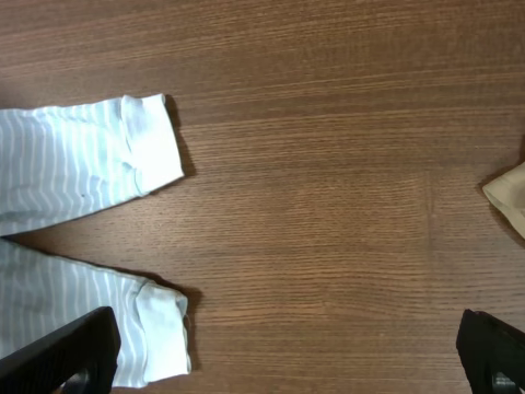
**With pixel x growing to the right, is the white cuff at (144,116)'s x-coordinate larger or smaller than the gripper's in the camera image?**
smaller

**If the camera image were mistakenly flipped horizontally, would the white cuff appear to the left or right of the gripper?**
right

